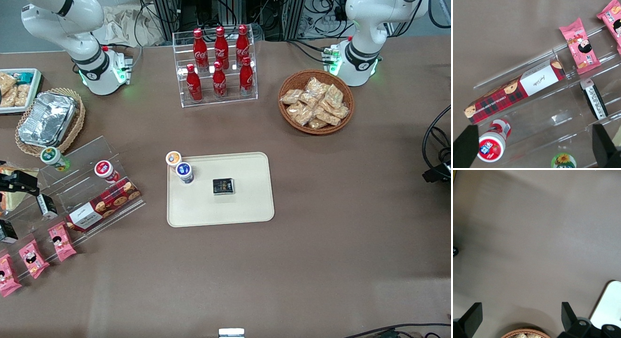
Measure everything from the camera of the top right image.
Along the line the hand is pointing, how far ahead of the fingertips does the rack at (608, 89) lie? 14.5 inches.
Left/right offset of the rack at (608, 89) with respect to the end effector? Right by 6.5 inches.
